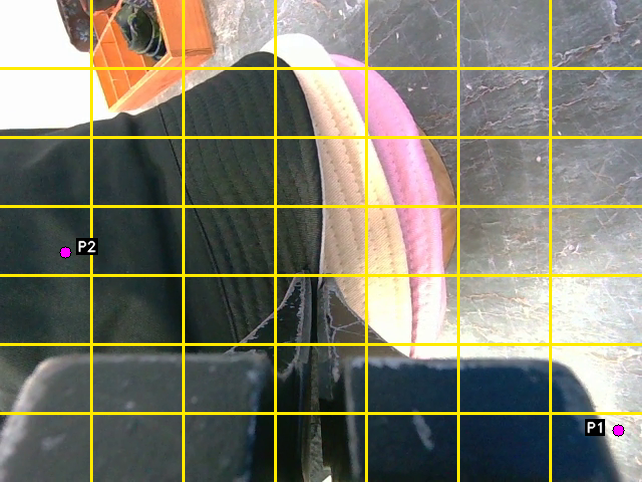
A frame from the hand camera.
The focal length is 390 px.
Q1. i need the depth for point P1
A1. about 21.6 cm

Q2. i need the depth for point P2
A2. about 13.0 cm

